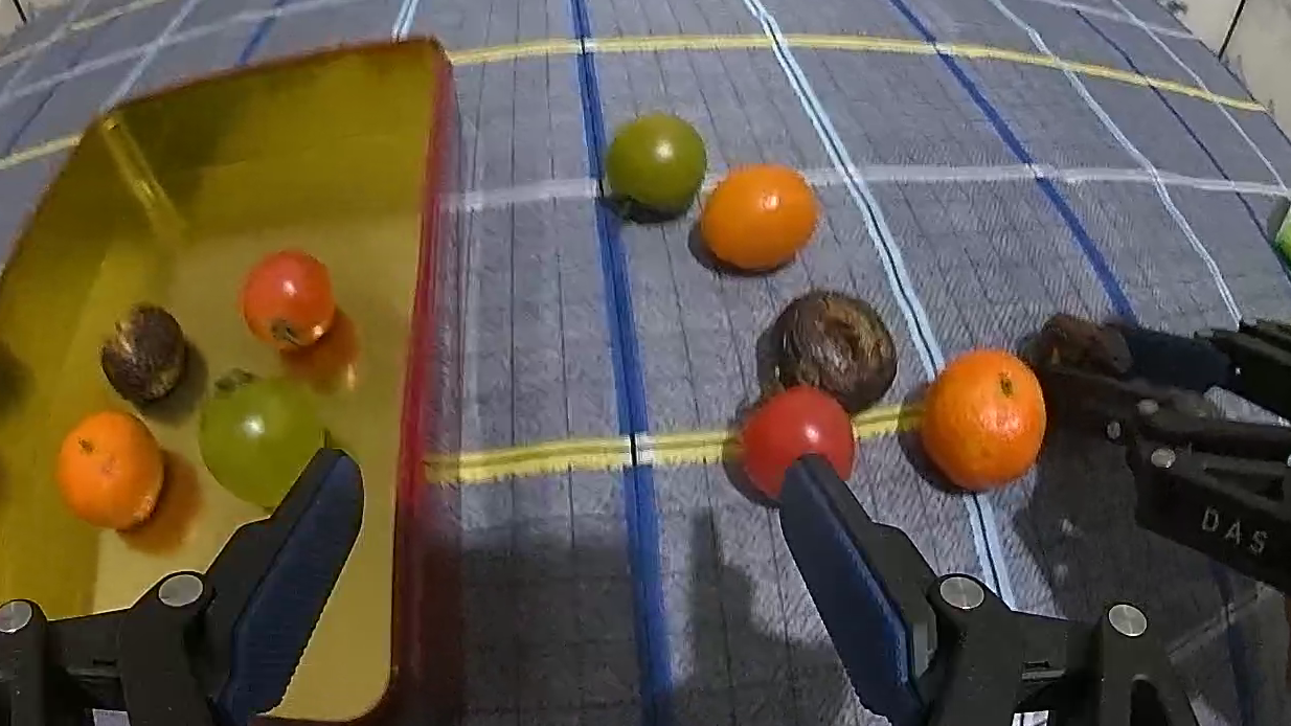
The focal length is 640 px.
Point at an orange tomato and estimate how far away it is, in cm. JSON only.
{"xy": [761, 212], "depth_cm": 19.7}
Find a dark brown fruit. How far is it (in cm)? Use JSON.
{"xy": [144, 359], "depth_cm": 18.4}
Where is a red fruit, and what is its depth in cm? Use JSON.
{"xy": [801, 420], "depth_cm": 15.1}
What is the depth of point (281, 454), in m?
0.155
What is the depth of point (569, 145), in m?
0.264
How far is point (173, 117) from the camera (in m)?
0.247
